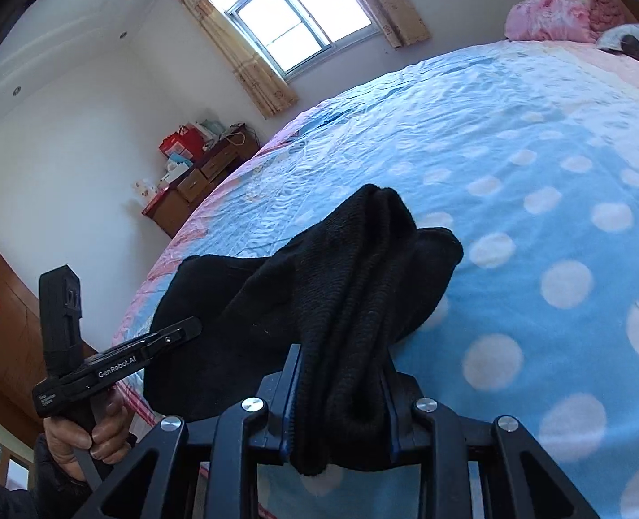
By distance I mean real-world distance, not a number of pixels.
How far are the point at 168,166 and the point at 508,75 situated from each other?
254.4cm

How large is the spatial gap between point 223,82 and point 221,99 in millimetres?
199

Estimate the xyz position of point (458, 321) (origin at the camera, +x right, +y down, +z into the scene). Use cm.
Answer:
(7.5, 3.3, 13.2)

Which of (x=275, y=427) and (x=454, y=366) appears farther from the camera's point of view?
(x=454, y=366)

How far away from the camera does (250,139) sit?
2.519m

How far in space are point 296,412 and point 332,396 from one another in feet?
0.042

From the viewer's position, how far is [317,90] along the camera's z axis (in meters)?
2.098

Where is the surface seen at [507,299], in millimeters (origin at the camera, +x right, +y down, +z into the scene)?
(100, 20, 121)

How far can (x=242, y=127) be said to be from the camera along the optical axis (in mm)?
2457

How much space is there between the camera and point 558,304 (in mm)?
97

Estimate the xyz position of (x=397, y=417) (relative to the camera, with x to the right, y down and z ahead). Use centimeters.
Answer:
(2.2, 4.5, 6.7)

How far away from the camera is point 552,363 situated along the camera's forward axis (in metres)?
0.083

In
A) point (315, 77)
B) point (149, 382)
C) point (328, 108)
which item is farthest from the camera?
point (315, 77)

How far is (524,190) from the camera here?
15.9 cm

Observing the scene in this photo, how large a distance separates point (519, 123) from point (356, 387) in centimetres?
32.7

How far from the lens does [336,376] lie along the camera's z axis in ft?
0.286

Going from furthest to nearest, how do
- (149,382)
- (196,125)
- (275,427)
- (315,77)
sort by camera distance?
(196,125), (315,77), (149,382), (275,427)

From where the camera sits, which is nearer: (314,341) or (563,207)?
(314,341)

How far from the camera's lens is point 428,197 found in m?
0.225

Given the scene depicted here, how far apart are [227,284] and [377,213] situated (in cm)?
16.0

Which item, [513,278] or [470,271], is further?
[470,271]

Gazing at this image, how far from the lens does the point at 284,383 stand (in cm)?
8.4

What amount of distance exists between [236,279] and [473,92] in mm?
477
